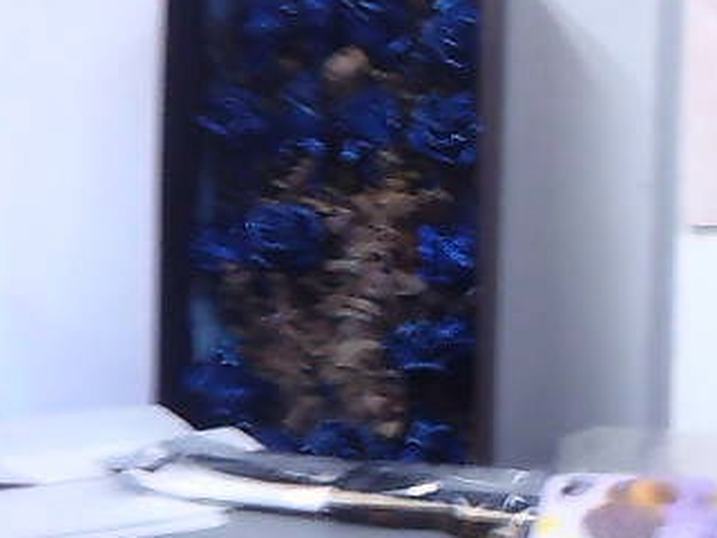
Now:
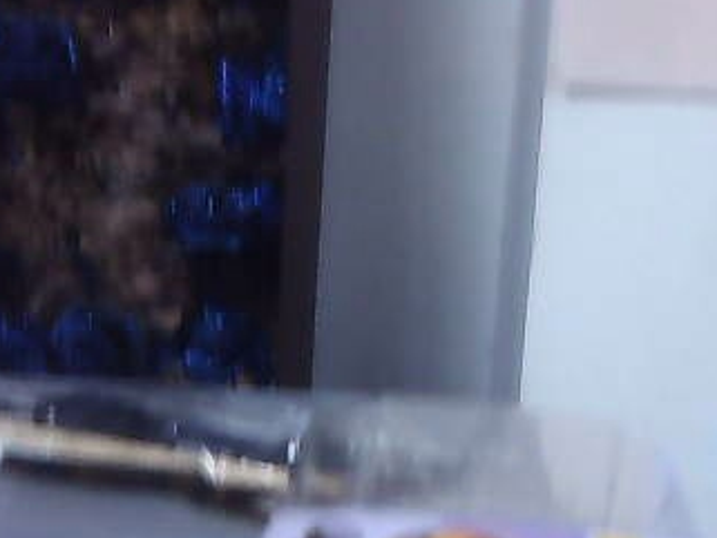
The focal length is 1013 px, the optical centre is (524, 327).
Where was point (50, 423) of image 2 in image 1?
[346, 487]
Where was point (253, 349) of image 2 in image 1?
[453, 449]
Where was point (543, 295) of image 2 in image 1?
[686, 392]
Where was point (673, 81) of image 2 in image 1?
out of view
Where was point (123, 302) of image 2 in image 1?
[357, 417]
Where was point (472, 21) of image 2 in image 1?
[613, 177]
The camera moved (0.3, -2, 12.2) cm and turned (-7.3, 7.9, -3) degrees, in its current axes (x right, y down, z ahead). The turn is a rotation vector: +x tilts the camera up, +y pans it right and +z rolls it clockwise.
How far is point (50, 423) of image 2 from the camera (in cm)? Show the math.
Match in image 1: (346, 487)
Lens distortion: small
Without the rotation = (346, 487) rotated by (7.3, -7.9, 3) degrees = (195, 346)
Shift in x = 195 - 50 = 145 px
Pixels from centre = 195 - 524 = -329 px
Depth = (focal length × move right - pixels from centre × move ahead) / shift = (1013 × 0.3 - (-329) × 12.2) / 145 = (303.9 - (-4013.8)) / 145 = 4317.7 / 145 = 29.8 cm
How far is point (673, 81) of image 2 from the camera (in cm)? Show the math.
Match in image 1: out of view, so can't triangulate
Depth by eye ≈ 45.3 cm
